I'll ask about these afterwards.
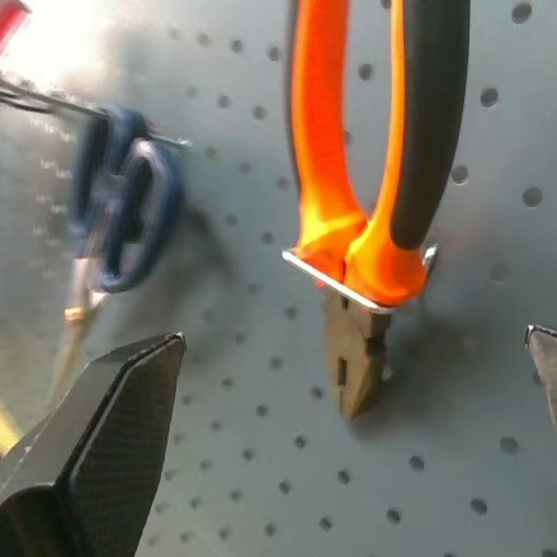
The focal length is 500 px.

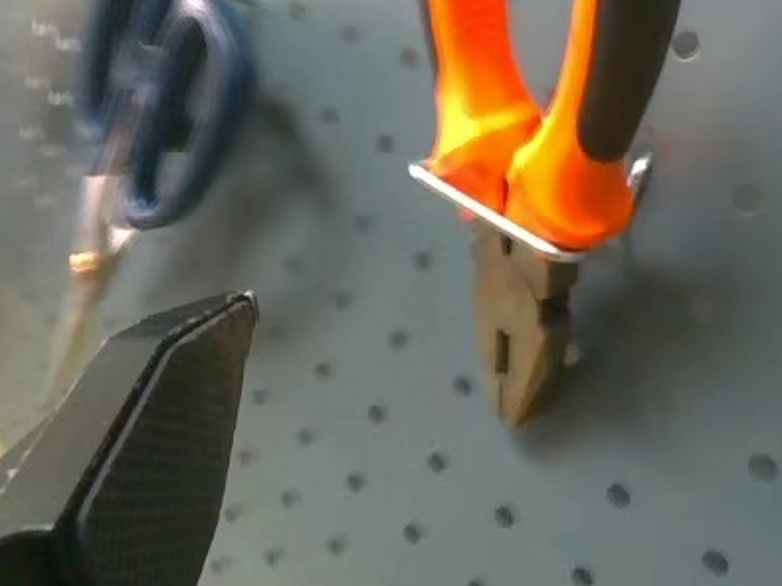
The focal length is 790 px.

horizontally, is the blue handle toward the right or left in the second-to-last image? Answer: left
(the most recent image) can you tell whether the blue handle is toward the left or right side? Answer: left
